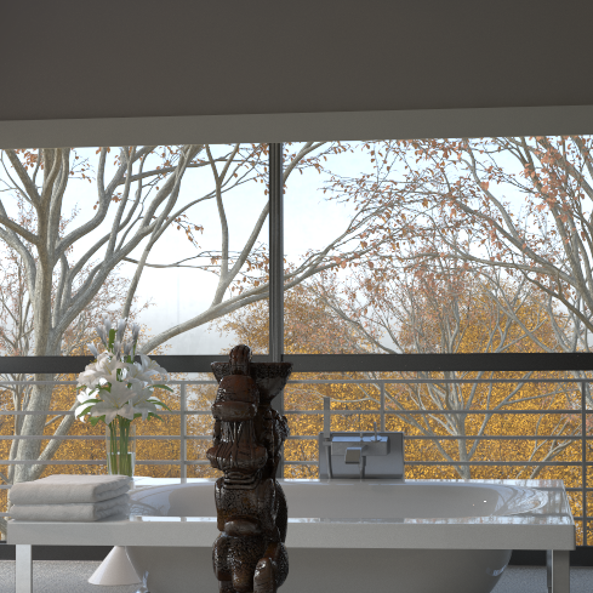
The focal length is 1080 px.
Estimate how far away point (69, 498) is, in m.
3.766
